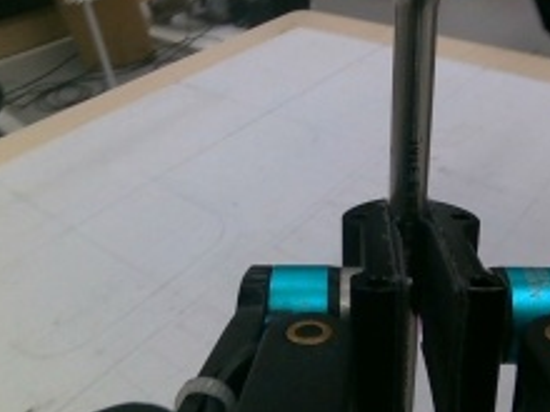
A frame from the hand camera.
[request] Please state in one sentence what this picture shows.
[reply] A black gripper with bright blue cylindrical parts holds an upright, shiny metal rod above a white surface with a light wood-coloured edge.
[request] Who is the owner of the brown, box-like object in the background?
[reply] The photo does not show who owns it.
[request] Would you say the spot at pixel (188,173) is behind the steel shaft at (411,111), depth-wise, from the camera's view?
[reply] yep
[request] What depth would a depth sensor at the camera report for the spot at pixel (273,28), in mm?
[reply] roughly 698 millimetres
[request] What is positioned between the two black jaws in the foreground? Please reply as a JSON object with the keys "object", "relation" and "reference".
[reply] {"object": "shiny metal rod", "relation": "between", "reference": "two black jaws"}
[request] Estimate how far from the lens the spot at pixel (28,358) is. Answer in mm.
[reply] roughly 308 millimetres
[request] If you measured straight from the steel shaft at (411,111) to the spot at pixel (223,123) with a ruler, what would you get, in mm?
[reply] roughly 416 millimetres
